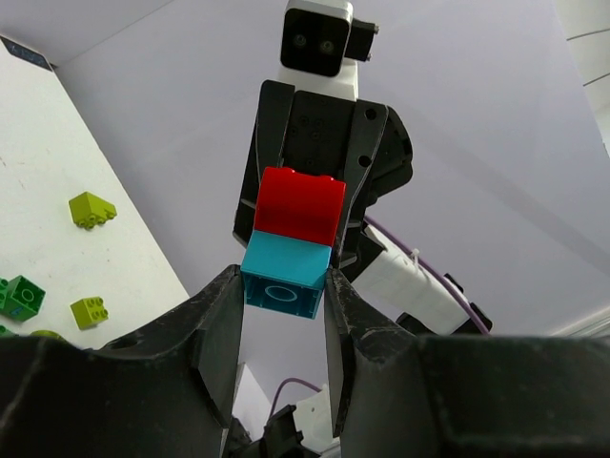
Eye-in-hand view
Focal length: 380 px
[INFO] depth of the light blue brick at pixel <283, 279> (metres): 0.136
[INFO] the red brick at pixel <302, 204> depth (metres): 0.141
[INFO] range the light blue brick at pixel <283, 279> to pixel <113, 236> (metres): 0.571
